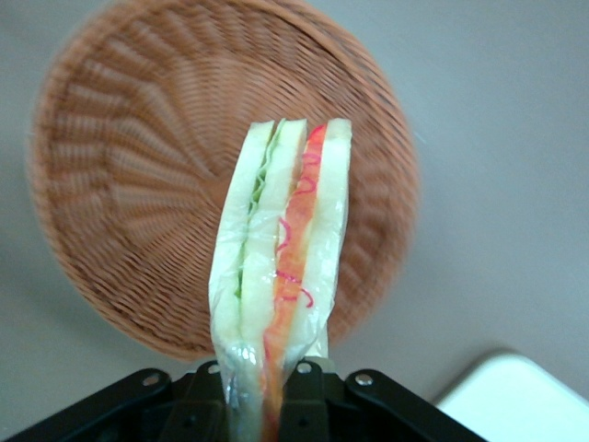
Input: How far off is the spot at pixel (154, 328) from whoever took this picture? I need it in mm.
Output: 310
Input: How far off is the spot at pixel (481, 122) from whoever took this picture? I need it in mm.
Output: 286
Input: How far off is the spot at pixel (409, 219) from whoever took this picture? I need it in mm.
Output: 252
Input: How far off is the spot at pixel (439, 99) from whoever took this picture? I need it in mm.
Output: 285
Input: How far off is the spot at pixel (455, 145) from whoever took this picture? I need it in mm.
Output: 293
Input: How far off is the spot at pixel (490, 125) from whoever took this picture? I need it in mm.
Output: 287
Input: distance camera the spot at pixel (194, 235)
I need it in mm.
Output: 324
